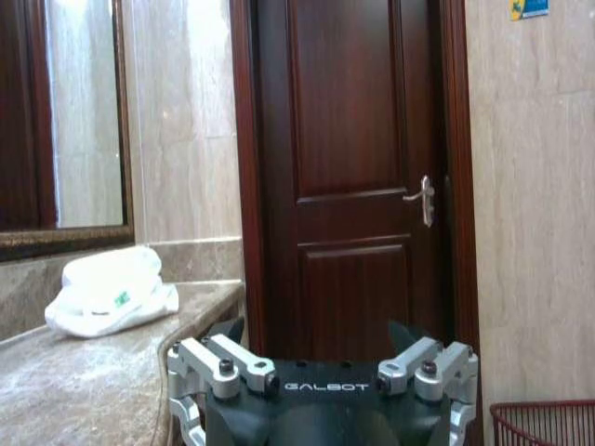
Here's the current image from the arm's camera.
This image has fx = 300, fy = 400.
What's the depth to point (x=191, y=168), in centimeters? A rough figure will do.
116 centimeters
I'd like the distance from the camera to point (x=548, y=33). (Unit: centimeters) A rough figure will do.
103 centimeters
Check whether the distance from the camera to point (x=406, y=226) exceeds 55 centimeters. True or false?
true
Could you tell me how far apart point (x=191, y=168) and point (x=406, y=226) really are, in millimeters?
855 millimeters
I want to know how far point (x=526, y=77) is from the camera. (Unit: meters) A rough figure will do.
1.04 meters
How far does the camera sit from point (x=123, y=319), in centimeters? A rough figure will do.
66 centimeters
